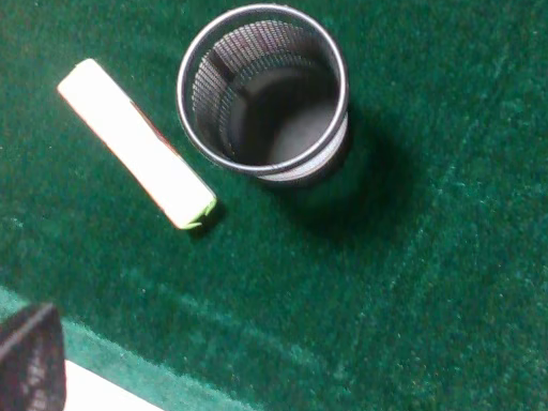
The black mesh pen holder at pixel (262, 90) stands ten centimetres high.
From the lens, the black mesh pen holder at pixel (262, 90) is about forty-two centimetres away.
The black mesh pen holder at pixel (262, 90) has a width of nine centimetres.
